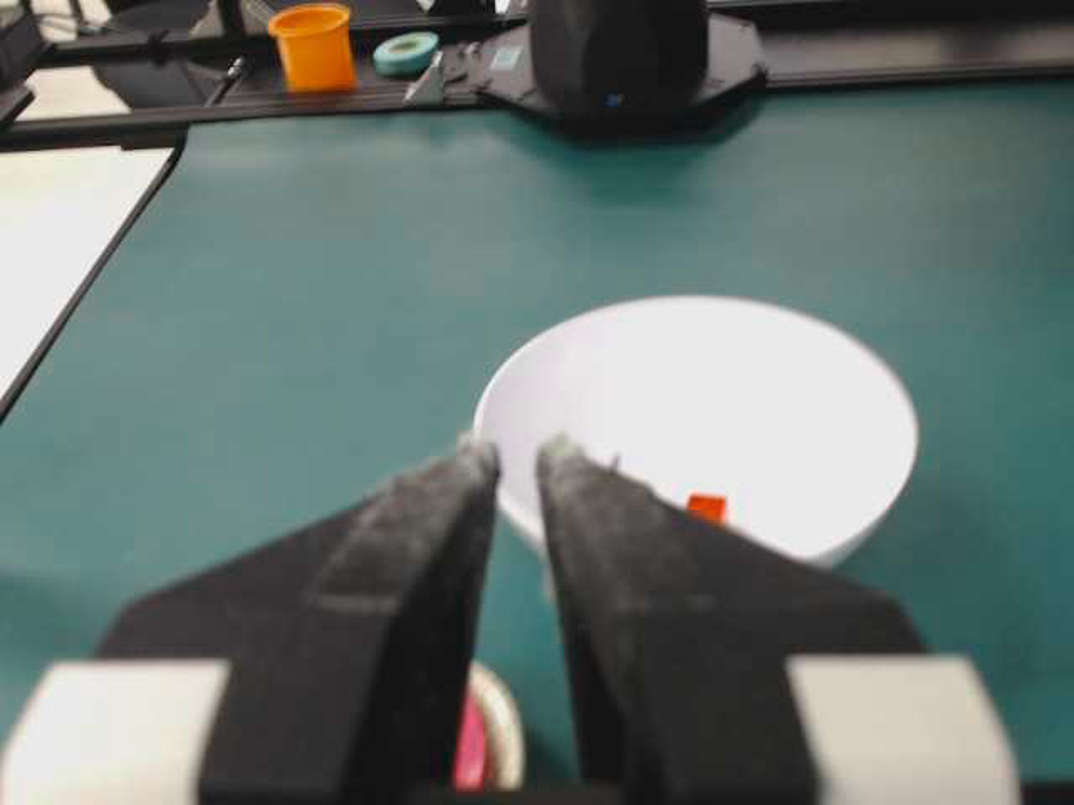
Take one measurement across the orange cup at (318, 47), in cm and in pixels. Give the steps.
Real size ≈ 5.0 cm
Endpoints: (279, 51), (349, 44)
Size in the image = √((349 - 279)² + (51 - 44)²) = 70 px
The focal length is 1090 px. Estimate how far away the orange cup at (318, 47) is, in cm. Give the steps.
Depth = focal length · real size / size in the image = 1090 · 5.0 / 70 = 77.9 cm
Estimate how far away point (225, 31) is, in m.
0.894
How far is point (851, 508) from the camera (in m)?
0.381
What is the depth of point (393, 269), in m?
0.608
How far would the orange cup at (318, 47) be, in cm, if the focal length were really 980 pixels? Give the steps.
Depth = focal length · real size / size in the image = 980 · 5.0 / 70 = 70.0 cm
